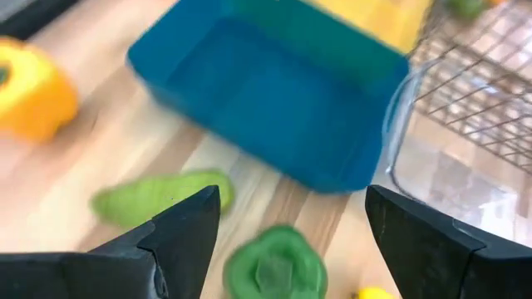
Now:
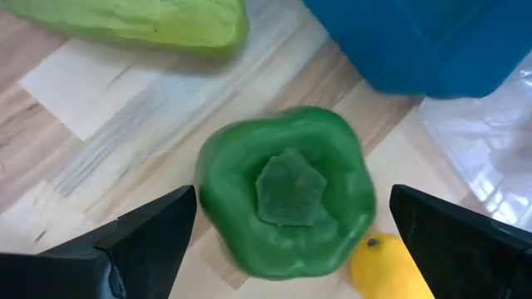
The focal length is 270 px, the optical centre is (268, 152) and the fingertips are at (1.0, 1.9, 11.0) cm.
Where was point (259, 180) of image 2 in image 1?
[256, 275]
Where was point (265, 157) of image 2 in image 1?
[256, 261]
